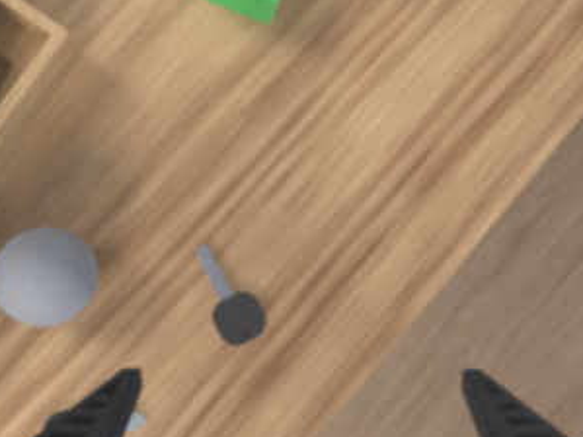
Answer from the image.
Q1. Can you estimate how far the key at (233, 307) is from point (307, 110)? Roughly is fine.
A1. 10 cm

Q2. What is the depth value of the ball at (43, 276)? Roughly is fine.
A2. 25 cm

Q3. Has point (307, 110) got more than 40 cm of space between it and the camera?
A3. No

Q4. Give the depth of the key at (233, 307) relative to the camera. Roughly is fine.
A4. 30 cm

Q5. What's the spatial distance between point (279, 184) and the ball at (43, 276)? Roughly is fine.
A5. 12 cm

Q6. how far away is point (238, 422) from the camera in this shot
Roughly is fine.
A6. 30 cm

